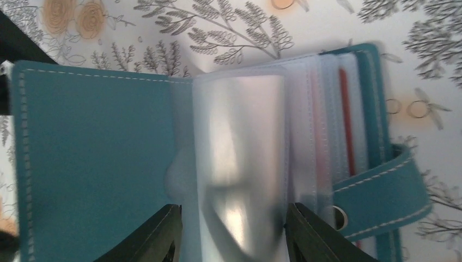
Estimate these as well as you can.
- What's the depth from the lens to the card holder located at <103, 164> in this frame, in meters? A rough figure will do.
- 0.10 m
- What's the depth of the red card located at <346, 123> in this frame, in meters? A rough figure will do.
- 0.09 m
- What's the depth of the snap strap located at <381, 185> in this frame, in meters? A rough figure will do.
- 0.08 m
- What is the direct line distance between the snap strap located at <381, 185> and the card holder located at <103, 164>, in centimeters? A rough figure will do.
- 11 cm
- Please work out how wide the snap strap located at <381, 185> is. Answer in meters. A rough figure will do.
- 0.02 m
